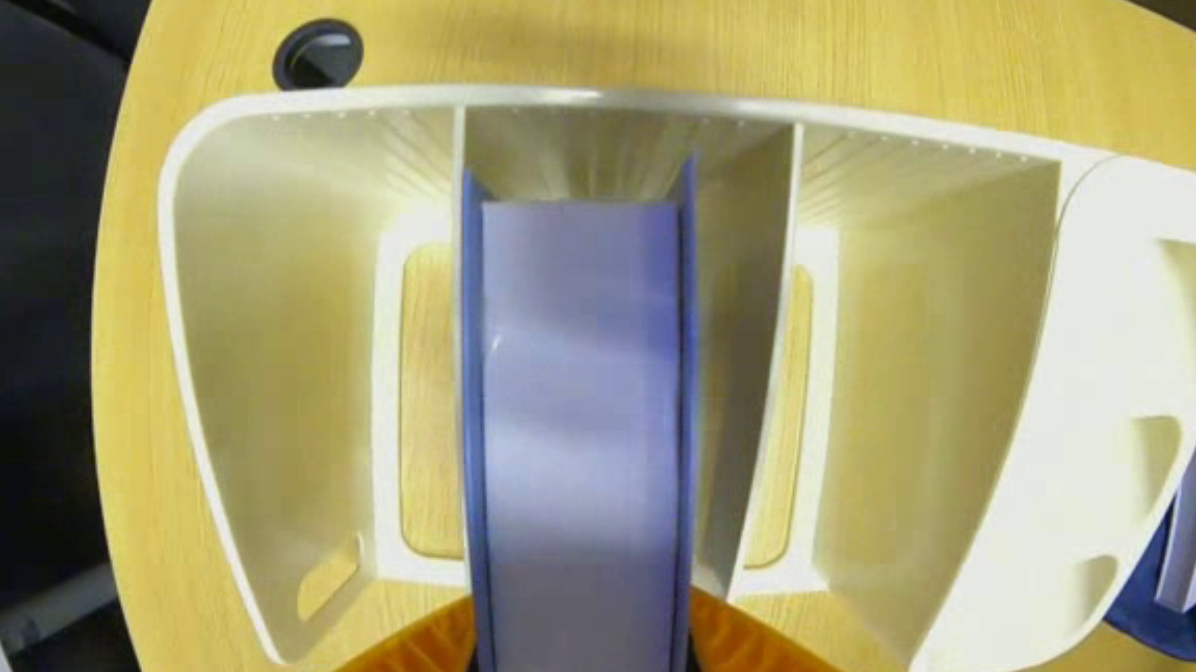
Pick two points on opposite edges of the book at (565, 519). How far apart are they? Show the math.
Physical span ≈ 4.1 cm
Edge pixels: (466, 519), (691, 519)
Apparent span = 691 - 466 = 225 px
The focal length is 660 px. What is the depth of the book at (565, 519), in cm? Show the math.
Depth = focal length · physical span / apparent span = 660 · 4.1 / 225 = 12.0 cm
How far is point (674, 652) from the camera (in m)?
0.11
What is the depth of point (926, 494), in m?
0.21
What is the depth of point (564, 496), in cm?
11.4
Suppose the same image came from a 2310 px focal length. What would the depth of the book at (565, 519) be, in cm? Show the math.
Depth = focal length · physical span / apparent span = 2310 · 4.1 / 225 = 42.1 cm
